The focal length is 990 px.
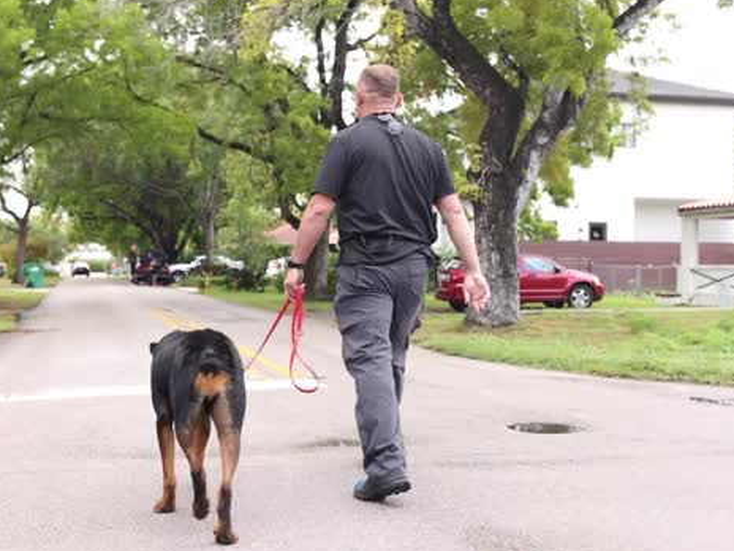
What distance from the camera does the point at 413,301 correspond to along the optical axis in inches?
210

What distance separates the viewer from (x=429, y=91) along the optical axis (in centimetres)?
2441

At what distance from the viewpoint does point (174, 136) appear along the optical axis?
2738 cm

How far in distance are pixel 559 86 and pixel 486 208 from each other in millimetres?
2546

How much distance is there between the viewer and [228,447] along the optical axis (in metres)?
4.41

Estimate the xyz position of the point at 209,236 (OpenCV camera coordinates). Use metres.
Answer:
(-8.28, -2.04, 51.60)

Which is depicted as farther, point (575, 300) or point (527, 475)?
point (575, 300)

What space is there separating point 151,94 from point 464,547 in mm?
24992

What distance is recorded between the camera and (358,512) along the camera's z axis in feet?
16.2

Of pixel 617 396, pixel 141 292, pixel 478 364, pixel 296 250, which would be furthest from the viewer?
pixel 141 292

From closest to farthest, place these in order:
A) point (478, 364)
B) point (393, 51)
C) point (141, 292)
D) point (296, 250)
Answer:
point (296, 250) < point (478, 364) < point (393, 51) < point (141, 292)

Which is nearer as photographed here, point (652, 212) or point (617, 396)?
point (617, 396)

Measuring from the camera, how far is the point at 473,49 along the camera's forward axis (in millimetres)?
18301

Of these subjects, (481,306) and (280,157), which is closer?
(481,306)

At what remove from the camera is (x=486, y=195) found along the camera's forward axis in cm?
1846

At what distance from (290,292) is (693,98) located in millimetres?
39290

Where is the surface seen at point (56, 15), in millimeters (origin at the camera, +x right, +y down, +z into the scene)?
(-7731, -6478, 24203)

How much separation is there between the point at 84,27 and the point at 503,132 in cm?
1120

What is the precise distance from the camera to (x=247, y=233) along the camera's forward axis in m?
40.8

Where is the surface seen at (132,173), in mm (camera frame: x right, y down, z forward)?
(-12675, -5510, 52715)

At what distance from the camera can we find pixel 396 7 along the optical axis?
18.1 m

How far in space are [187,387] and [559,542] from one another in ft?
5.94

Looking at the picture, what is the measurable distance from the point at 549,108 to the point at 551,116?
0.15 metres
